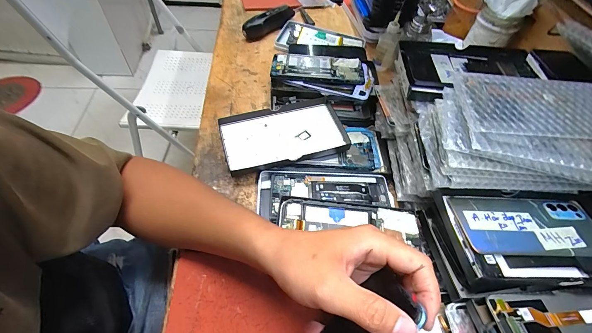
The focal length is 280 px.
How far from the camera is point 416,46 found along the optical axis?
1.242 feet

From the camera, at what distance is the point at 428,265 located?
209 mm

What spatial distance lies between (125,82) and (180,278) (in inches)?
52.05

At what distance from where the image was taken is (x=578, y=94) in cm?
30.8

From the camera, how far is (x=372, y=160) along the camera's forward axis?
424 mm

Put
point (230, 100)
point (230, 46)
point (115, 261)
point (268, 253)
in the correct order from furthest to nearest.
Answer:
1. point (230, 46)
2. point (230, 100)
3. point (115, 261)
4. point (268, 253)

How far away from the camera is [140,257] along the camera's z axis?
0.403 meters

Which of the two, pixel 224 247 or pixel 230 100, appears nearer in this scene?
pixel 224 247

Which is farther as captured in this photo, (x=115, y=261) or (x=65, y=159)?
(x=115, y=261)

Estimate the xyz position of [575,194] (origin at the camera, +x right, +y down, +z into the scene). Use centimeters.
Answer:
(31.8, 3.1, 32.3)

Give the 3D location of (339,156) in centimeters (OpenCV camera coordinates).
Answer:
(6.4, -1.4, 41.9)

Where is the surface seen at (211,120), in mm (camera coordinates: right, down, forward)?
(-135, -73, 454)

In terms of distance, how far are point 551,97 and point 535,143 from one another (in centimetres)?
6.6

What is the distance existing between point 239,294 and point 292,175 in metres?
0.165

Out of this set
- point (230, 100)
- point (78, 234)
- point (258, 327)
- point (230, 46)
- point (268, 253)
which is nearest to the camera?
point (268, 253)

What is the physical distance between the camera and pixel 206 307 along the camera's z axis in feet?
0.989

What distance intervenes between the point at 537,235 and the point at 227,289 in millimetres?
330

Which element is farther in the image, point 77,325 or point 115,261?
point 115,261

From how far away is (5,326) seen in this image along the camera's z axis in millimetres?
224

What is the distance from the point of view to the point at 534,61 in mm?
374

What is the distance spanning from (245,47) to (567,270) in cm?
57.8

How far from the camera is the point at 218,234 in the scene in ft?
0.884

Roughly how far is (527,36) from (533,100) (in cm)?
29.9
